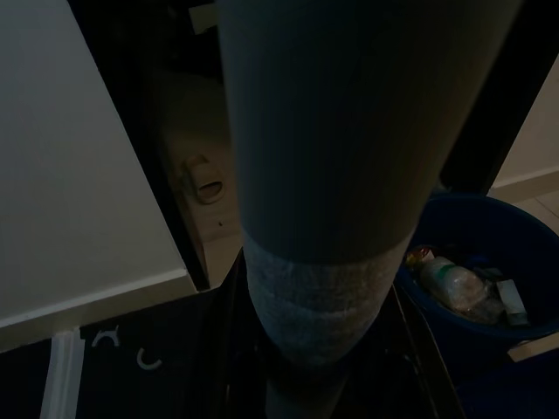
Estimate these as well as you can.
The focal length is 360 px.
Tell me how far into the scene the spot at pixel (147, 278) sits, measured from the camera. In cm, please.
77.6cm
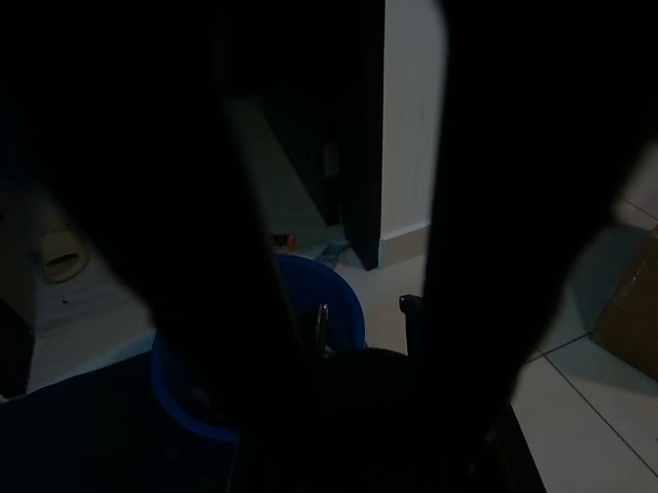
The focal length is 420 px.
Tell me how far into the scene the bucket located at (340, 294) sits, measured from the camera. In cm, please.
56.3cm
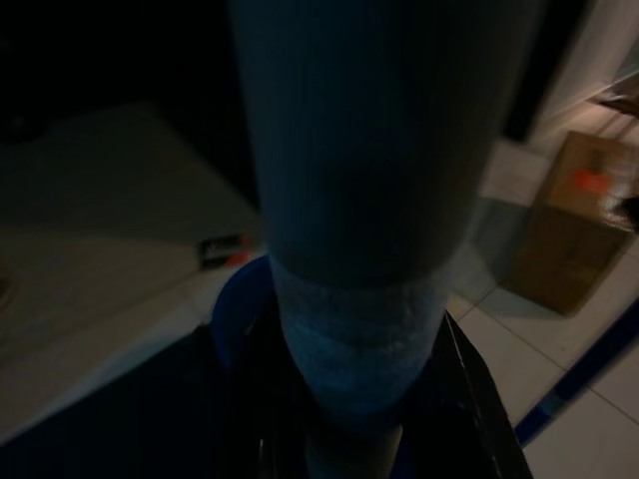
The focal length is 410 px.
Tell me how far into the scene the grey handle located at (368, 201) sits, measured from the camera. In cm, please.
5.1cm
